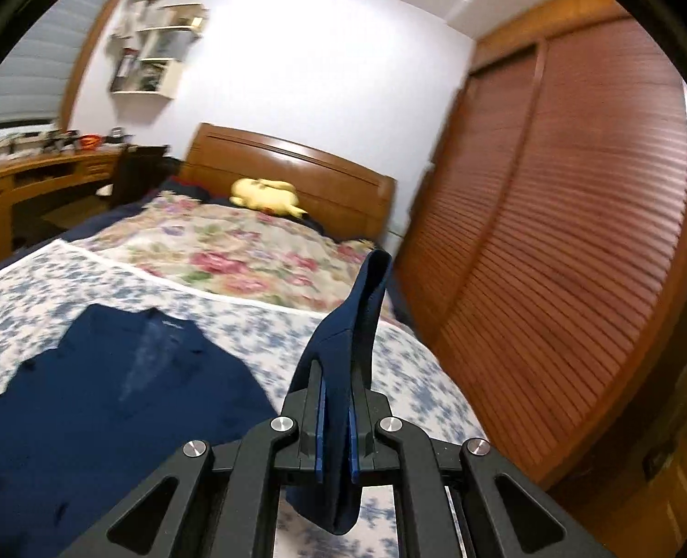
Q: Estimate the camera's range to the spot at 455,418. In cm, please. A rough figure will do.
A: Approximately 48 centimeters.
Q: From the camera's point of view, is the spot at 239,236 or the spot at 281,205 farther away?
A: The spot at 281,205.
Q: Of the spot at 445,82 and the spot at 146,216, which is a longer way from the camera?
A: The spot at 445,82.
Q: Find which of the spot at 365,119 and the spot at 246,466 lies farther from the camera.
A: The spot at 365,119.
Q: Determine the distance from the spot at 239,236 to the spot at 281,205. In cm, please. A rough figure will do.
A: Approximately 53 centimeters.
Q: I'd like to know the distance between the spot at 365,119 and the spot at 445,82. In cm, please. A rough figure will do.
A: Approximately 71 centimeters.
